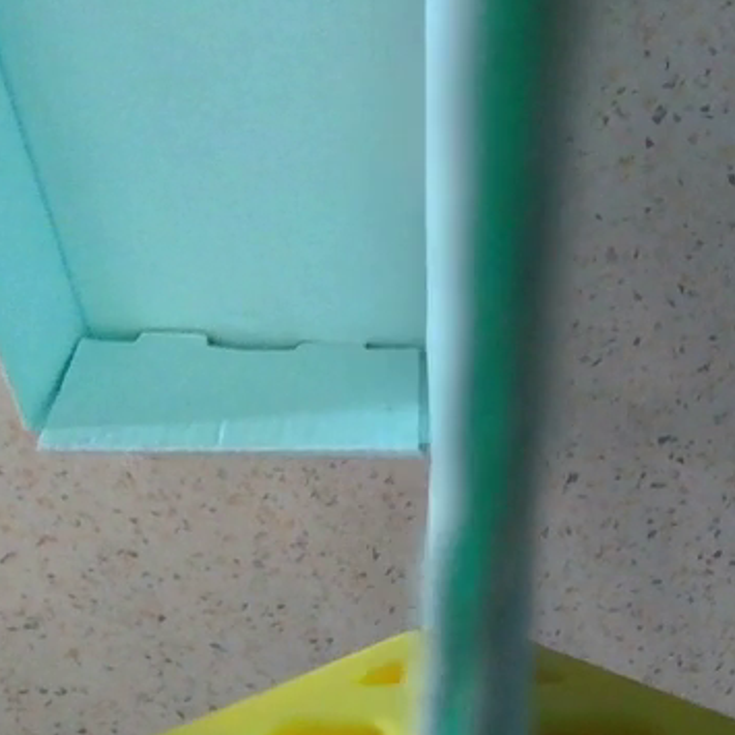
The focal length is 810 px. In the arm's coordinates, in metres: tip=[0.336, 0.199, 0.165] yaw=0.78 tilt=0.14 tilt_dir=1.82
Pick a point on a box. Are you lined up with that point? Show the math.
Box: at (148, 71)
Going straight down, the gripper lands at: (416, 315)
Error right in the image ≈ -0.066 m
Error up in the image ≈ 0.068 m
Image right, in the arm's axes = (cos(yaw), sin(yaw)) = (cos(0.78), sin(0.78)) = (0.711, 0.703)
Image up, in the arm's axes = (-sin(yaw), cos(yaw)) = (-0.703, 0.711)
Move = error right × image right + error up × image up = -0.066 × (0.711, 0.703) + 0.068 × (-0.703, 0.711) = (-0.095, 0.002) m
Goal = tip + move = (0.336, 0.199) + (-0.095, 0.002) = (0.241, 0.201) m
Distance to move = √((-0.095)² + 0.002²) = 0.095 m
Lined up (within 0.02 m)? 0.095 ≥ 0.02, so no
